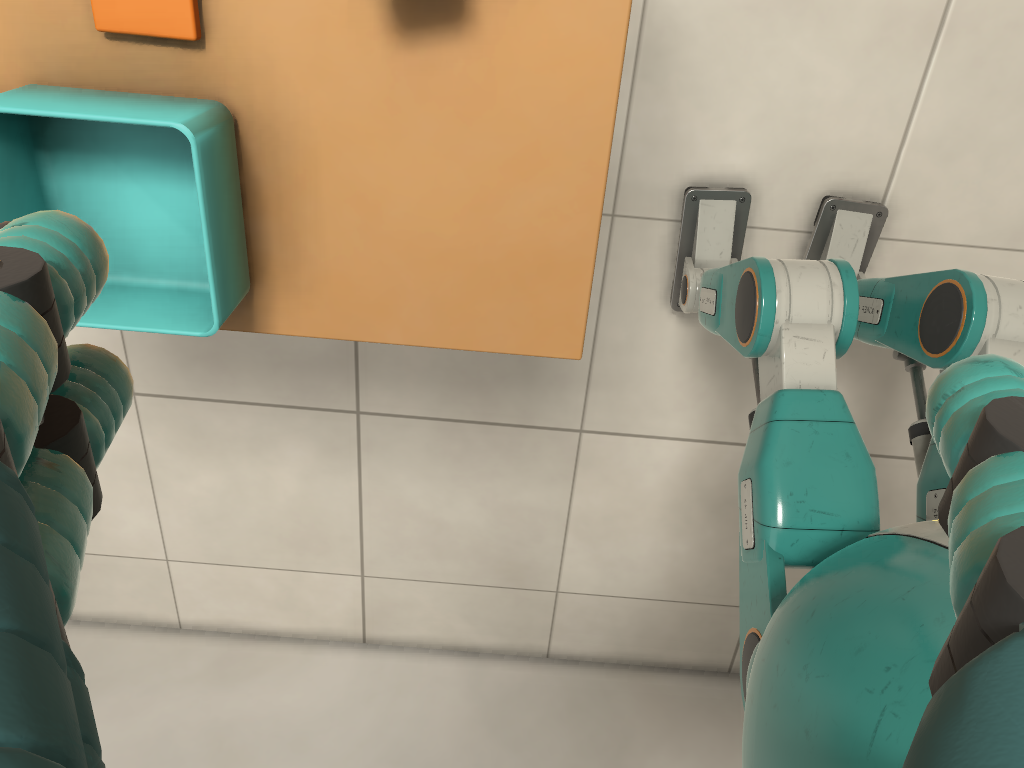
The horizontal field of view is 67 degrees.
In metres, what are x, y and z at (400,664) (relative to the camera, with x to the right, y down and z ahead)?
(-0.237, 0.597, 1.657)

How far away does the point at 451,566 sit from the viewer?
157.4 cm

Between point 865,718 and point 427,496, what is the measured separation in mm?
1108

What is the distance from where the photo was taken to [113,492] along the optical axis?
59.24 inches

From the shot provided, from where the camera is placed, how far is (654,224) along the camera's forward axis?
1197mm

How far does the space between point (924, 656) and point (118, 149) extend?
0.514 m

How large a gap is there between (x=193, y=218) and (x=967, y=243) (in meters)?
1.171

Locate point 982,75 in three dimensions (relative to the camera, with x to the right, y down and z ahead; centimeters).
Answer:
(64.9, -42.5, 107.4)

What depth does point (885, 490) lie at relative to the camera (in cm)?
144.1

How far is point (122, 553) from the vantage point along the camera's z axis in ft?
5.202

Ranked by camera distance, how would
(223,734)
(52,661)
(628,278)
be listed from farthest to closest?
(223,734), (628,278), (52,661)

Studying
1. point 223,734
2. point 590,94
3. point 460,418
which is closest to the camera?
point 590,94

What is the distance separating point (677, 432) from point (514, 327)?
3.229ft

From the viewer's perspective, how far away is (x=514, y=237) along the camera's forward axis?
43.1 centimetres

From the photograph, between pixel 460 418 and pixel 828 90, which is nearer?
pixel 828 90

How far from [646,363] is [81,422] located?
1245 millimetres

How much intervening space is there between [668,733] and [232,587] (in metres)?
0.941

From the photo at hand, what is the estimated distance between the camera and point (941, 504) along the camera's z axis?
115 mm

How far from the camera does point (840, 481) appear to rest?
71.4 cm

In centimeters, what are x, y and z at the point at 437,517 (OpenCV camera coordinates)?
(-14.4, 25.9, 151.0)

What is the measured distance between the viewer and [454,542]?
1.541 metres

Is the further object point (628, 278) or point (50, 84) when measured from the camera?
point (628, 278)

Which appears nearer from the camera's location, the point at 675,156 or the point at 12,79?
the point at 12,79
